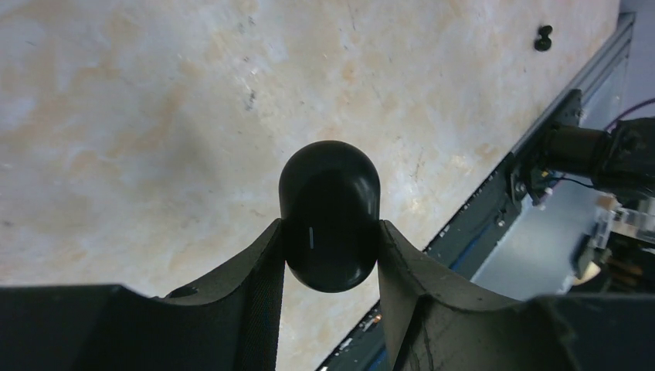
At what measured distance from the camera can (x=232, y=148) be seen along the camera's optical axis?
0.189 m

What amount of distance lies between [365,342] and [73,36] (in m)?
0.324

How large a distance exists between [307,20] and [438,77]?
0.456 ft

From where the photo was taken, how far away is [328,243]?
0.128m

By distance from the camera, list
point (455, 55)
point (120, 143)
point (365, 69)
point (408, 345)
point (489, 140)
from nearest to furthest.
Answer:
point (408, 345) < point (120, 143) < point (365, 69) < point (455, 55) < point (489, 140)

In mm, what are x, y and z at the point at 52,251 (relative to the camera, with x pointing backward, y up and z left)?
(-150, -30, 127)

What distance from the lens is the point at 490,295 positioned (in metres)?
0.075

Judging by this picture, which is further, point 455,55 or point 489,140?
point 489,140

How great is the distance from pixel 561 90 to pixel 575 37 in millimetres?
68

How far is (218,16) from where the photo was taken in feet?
0.540

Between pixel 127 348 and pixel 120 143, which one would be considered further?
pixel 120 143

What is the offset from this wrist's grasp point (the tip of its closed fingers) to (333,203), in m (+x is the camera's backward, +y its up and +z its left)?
(0.027, 0.013, 0.000)

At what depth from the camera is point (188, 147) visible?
0.174 m

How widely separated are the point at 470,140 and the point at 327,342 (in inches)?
9.61

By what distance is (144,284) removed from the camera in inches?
7.09

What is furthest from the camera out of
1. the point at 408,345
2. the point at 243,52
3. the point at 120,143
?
the point at 243,52

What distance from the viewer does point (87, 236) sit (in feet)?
0.514

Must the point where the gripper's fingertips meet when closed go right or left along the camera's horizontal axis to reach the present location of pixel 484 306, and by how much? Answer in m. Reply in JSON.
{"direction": "right", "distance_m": 0.029}

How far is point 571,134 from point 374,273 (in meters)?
0.325

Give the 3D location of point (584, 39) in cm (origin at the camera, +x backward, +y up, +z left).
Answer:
(-45.8, 20.2, -34.9)

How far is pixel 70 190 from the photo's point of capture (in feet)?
0.485

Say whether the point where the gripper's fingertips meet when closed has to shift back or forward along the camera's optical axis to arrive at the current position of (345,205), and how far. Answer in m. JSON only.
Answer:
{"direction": "back", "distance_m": 0.026}

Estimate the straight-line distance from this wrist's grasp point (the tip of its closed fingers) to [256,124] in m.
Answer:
0.084

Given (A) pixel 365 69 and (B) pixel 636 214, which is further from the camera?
(B) pixel 636 214

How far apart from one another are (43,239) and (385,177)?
0.220m

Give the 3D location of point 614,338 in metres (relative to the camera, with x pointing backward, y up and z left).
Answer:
(-0.031, -0.015, -0.027)

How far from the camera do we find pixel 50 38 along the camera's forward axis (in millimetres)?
130
